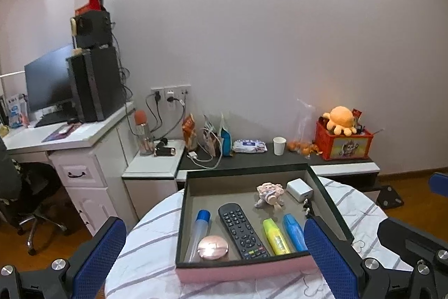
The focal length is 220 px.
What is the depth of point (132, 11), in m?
0.989
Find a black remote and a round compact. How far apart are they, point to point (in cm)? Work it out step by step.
Black remote: pixel (250, 247), depth ≈ 33.2 cm
Round compact: pixel (213, 247), depth ≈ 29.8 cm
Difference in the image plane ≈ 6.4 cm
Depth difference = 33.2 − 29.8 = 3.4 cm
Total distance = √(difference in the image plane² + depth difference²) = √(6.4² + 3.4²) = 7.2 cm
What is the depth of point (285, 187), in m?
0.476
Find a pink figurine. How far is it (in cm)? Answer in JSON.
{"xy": [269, 193], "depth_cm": 40.0}
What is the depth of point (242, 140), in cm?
133.8
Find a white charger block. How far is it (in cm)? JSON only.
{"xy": [298, 188], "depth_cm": 43.7}
